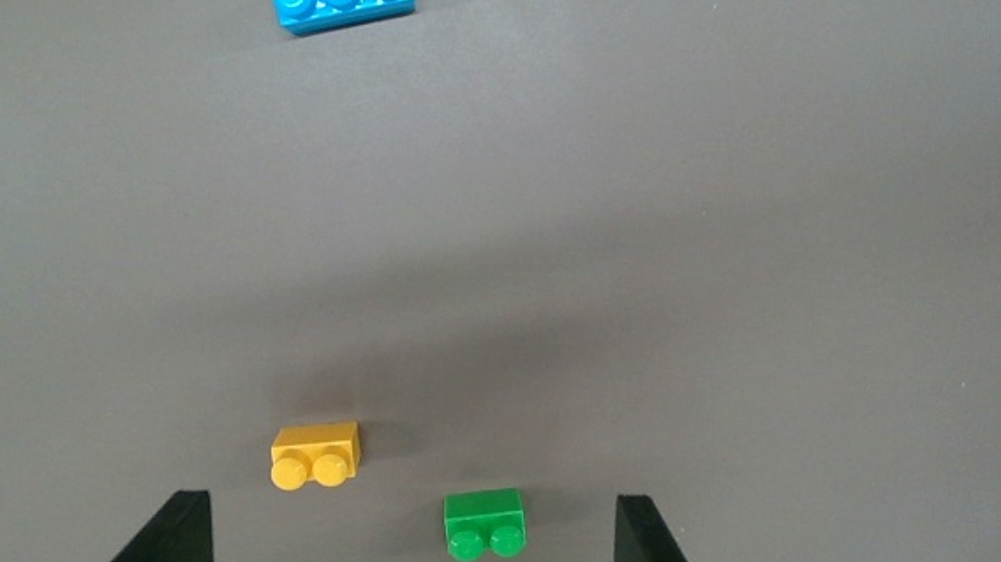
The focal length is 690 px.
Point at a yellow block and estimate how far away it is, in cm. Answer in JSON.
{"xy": [316, 457], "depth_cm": 52.0}
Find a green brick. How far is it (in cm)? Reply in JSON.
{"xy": [485, 524], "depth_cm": 54.1}
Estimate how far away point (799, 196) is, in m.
0.54
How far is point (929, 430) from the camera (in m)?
0.58
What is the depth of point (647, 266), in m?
0.55
